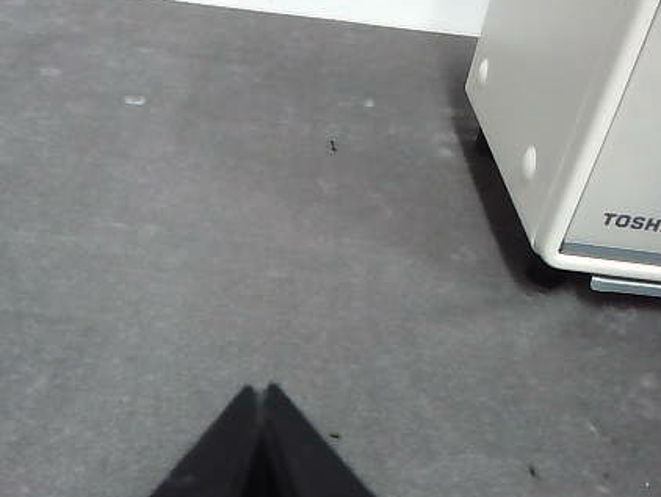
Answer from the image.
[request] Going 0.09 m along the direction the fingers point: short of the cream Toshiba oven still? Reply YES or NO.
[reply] YES
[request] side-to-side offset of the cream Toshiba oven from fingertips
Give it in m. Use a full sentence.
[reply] Centering the tool tip on the cream Toshiba oven calls for a sideways translation of 0.139 m right.
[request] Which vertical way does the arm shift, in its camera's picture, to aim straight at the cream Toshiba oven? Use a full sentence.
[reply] In the gripper's camera frame, the direction toward the cream Toshiba oven is up.
